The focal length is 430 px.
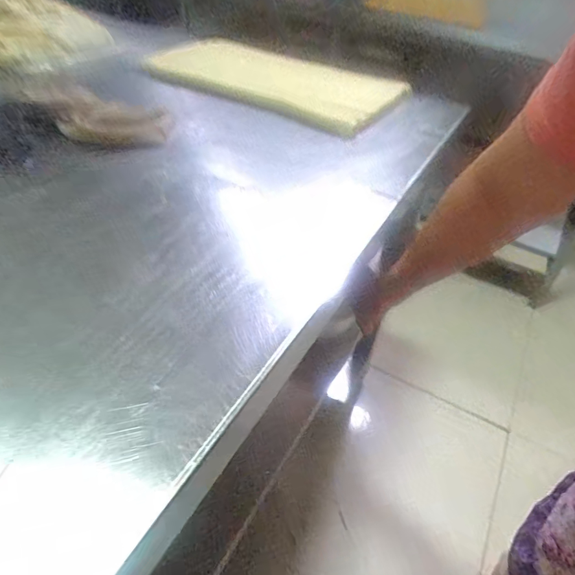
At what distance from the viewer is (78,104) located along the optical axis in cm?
55.8

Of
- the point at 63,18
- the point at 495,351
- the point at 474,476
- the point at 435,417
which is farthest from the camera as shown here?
the point at 495,351

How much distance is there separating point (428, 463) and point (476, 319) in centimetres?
57.0

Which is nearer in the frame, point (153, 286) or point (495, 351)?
point (153, 286)

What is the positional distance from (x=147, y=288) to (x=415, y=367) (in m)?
1.331

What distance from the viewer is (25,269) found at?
0.370 m

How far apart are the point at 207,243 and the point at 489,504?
1.154 metres

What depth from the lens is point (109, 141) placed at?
0.545 metres

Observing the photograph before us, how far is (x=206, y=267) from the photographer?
1.244 ft

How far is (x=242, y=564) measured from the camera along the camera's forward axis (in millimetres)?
916

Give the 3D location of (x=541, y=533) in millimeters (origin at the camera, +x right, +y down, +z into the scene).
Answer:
(298, 289, 506)

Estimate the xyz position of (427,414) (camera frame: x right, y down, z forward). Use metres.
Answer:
(0.445, 0.404, 1.370)

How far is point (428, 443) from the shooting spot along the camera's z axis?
4.304 ft

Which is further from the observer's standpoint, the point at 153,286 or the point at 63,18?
the point at 63,18

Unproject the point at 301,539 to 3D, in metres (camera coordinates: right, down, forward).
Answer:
(0.031, 0.560, 0.962)

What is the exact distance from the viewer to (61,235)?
0.405 meters

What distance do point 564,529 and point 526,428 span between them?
33.78 inches

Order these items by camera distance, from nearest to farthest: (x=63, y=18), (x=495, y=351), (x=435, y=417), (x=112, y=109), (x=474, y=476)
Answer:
(x=112, y=109) < (x=63, y=18) < (x=474, y=476) < (x=435, y=417) < (x=495, y=351)

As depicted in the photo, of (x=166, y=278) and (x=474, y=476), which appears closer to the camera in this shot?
(x=166, y=278)

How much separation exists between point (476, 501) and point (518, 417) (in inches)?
10.46

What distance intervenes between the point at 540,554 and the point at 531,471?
31.46 inches

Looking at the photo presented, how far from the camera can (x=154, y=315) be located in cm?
33.1

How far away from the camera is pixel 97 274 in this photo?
0.363 metres
